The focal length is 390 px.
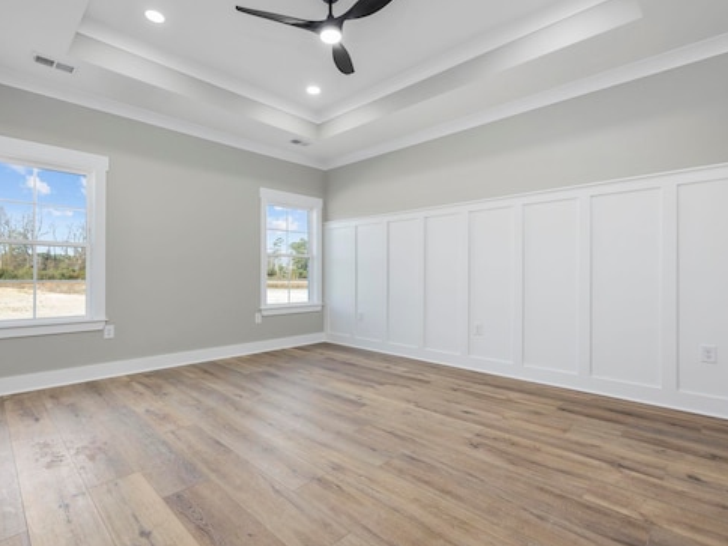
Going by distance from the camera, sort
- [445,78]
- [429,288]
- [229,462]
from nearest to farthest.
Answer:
[229,462], [445,78], [429,288]

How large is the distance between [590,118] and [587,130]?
10cm

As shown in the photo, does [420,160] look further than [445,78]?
Yes

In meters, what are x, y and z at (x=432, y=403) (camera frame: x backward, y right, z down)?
(-3.06, 0.52, 1.02)

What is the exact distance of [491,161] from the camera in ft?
13.3

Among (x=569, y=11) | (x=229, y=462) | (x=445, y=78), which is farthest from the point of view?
(x=445, y=78)

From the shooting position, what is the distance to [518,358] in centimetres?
381

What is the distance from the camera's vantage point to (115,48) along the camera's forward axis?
316 centimetres

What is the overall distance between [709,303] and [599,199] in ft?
3.56

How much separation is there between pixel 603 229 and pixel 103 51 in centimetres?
437

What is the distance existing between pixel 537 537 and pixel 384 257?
3701 millimetres

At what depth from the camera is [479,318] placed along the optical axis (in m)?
4.11

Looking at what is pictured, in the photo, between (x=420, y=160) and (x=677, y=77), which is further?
(x=420, y=160)

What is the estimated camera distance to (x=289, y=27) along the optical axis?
3076 mm

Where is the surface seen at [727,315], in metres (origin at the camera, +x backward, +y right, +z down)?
(-2.88, 2.55, 0.30)

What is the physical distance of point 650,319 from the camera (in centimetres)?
315

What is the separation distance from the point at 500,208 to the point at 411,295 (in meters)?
1.41

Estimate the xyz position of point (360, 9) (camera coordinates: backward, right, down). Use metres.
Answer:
(-2.52, -0.03, -1.68)

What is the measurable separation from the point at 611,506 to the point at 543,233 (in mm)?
2454

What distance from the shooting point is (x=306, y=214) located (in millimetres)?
5682

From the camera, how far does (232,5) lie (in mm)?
2831

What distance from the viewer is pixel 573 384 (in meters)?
3.48

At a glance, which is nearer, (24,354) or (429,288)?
(24,354)
